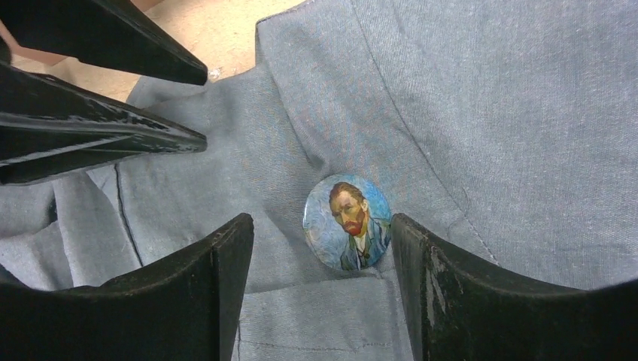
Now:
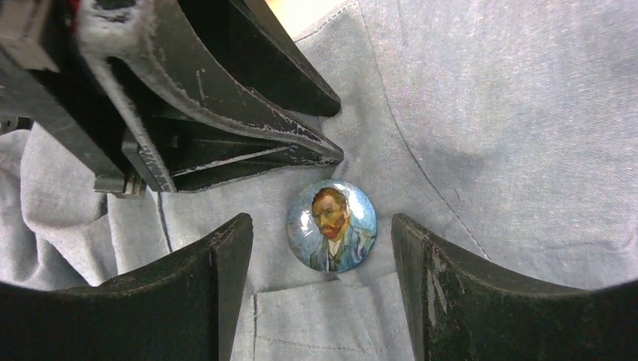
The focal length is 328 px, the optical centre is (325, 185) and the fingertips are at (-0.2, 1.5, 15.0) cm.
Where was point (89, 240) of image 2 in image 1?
[37, 250]
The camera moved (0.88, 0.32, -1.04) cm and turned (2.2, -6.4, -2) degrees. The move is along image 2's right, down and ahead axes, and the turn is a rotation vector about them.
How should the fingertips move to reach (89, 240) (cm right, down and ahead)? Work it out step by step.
Same point in image 1: (37, 250)
Lens distortion: small
Corrected for the turn = (37, 250) rotated by (-2.2, 6.4, 2) degrees = (92, 248)
Shift in y = 248 - 240 = 8 px, too small to triangulate
Depth by eye ≈ 18.7 cm
Right of the camera = (x - centre x) × depth / focal length = (89 - 325) × 18.7 / 328 = -13.5 cm
Down from the camera = (y - centre y) × depth / focal length = (240 - 185) × 18.7 / 328 = 3.1 cm
Offset = (right, down, depth) - fingertips = (-13.5, 3.1, 18.7) - (-0.2, 1.5, 15.0) = (-13.3, 1.6, 3.7) cm
Between the fingers? no
